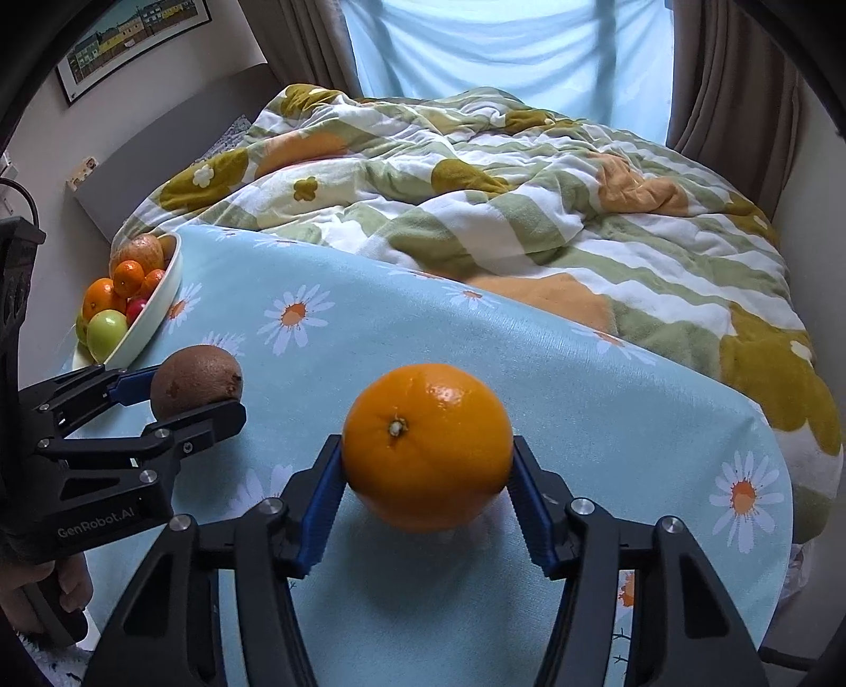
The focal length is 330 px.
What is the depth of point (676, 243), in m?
0.425
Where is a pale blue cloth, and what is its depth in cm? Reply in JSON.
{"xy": [641, 435], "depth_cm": 12.7}
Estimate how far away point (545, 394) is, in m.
0.147
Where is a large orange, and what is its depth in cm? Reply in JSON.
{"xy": [427, 439], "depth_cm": 8.7}
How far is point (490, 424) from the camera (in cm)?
9.3
